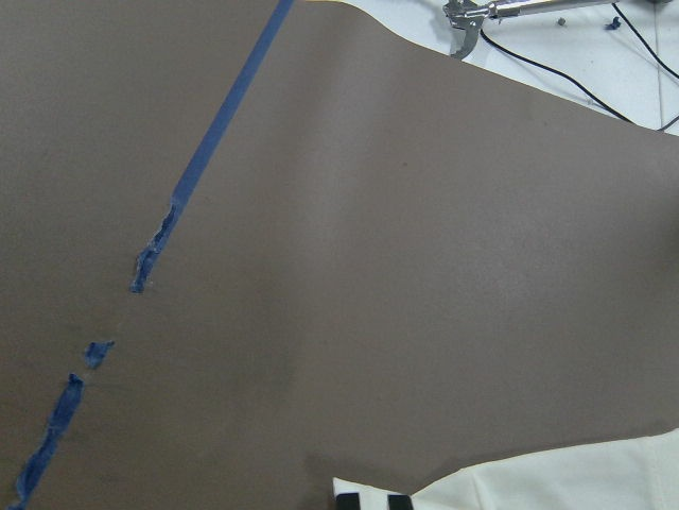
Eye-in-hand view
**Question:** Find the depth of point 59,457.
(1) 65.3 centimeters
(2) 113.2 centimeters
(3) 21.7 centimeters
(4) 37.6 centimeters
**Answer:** (3) 21.7 centimeters

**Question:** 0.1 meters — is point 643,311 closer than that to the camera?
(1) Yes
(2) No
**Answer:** (2) No

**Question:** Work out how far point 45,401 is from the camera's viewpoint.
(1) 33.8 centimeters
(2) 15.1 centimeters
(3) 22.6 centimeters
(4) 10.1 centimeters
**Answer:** (3) 22.6 centimeters

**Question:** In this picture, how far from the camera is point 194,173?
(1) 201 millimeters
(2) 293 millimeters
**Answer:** (2) 293 millimeters

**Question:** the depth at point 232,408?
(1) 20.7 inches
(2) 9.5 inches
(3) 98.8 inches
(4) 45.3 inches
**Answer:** (2) 9.5 inches

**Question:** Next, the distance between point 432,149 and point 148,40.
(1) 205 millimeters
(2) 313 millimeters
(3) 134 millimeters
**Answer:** (1) 205 millimeters

